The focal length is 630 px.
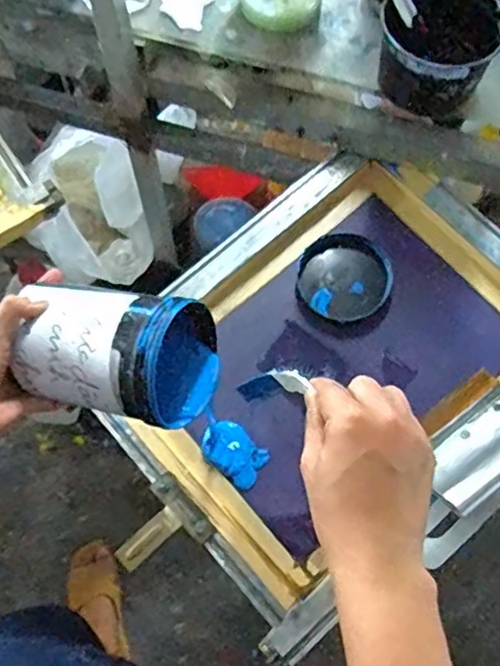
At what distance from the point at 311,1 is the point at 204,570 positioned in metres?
1.069

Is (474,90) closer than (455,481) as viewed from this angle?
No

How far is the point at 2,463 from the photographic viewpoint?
1442 mm

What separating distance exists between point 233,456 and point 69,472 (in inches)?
32.48

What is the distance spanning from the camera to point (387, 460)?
37.0 centimetres

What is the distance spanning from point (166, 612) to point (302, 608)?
2.420 ft

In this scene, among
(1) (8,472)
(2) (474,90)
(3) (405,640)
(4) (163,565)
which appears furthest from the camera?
(1) (8,472)

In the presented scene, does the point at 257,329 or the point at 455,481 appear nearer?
the point at 455,481

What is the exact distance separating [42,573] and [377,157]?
107.9cm

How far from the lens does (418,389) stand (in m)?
0.724

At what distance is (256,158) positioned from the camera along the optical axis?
2.787 feet

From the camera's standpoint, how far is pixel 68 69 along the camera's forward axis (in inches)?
32.37

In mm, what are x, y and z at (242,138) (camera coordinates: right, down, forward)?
(-10, -252, 827)

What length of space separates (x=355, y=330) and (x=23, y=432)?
3.226 feet

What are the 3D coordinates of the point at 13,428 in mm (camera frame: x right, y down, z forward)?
(-552, 224, 1471)

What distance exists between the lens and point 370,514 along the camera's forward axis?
360mm

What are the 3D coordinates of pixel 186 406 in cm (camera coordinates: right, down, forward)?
(-5.5, 6.4, 54.7)

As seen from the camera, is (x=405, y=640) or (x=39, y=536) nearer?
(x=405, y=640)

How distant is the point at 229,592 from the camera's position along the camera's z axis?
130.5cm

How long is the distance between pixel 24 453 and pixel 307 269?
0.959 m

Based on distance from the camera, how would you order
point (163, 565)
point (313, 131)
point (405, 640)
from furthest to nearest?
1. point (163, 565)
2. point (313, 131)
3. point (405, 640)

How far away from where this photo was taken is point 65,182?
148.6 centimetres

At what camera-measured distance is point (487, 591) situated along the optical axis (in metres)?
1.457
